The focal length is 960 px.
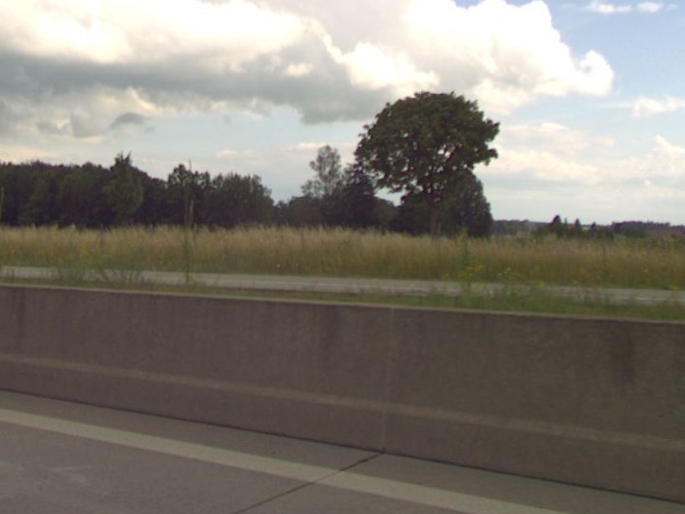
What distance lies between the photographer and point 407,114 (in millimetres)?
39447

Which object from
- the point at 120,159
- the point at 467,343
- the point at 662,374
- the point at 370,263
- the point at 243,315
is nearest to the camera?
the point at 662,374

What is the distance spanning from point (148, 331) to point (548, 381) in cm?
305

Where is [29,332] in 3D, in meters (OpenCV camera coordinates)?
(-2.70, 0.66, 8.02)

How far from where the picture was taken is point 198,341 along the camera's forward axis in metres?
7.07

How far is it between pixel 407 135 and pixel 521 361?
33247 millimetres

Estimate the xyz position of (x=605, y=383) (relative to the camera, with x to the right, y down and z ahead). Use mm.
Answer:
(1415, 675, 5777)

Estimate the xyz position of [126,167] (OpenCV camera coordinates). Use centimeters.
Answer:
(-1123, -453, 4901)

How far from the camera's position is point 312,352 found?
21.8 ft

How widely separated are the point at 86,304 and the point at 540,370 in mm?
3698

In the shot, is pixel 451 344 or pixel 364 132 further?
pixel 364 132

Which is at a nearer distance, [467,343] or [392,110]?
[467,343]

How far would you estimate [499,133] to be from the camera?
3898 centimetres

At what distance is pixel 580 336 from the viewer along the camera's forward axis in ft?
19.1

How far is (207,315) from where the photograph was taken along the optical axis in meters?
7.13

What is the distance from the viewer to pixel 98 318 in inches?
302

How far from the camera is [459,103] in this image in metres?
39.4

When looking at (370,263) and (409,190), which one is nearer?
(370,263)

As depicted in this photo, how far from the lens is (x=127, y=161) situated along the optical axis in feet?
161

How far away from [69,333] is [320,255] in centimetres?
2575

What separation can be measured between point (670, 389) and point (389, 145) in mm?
33736

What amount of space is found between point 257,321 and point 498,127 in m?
33.1

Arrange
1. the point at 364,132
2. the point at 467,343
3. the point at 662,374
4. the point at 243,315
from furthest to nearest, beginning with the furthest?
the point at 364,132 → the point at 243,315 → the point at 467,343 → the point at 662,374
